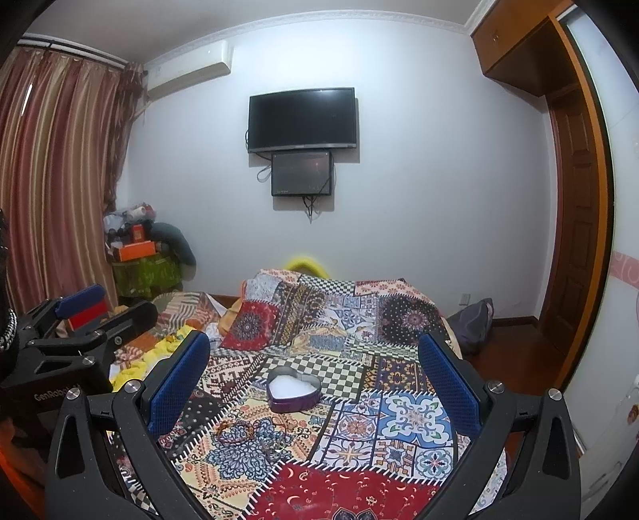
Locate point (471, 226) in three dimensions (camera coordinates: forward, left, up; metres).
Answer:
(1.443, -1.116, 0.264)

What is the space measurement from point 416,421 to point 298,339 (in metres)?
0.441

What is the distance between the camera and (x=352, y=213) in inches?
61.77

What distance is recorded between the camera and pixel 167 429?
0.063 metres

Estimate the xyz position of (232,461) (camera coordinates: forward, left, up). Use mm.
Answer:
(243, 107, -267)

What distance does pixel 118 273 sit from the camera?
145.2 centimetres

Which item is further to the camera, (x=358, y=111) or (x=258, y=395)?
(x=358, y=111)

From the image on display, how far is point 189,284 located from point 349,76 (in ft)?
6.650

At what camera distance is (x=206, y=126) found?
156.2cm

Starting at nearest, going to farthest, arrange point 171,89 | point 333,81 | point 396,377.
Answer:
point 396,377
point 333,81
point 171,89

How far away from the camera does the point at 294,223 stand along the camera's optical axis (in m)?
1.648

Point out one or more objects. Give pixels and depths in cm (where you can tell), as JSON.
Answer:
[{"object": "dark bag", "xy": [473, 324], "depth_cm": 130.9}, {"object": "bracelet", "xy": [236, 431]}]

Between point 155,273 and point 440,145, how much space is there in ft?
7.072

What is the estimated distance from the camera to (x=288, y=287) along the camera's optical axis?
0.925 m

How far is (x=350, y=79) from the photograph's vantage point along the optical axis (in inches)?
52.43

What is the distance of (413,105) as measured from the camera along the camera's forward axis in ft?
4.292

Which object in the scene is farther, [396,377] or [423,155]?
[423,155]

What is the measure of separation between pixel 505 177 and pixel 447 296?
100.6 centimetres
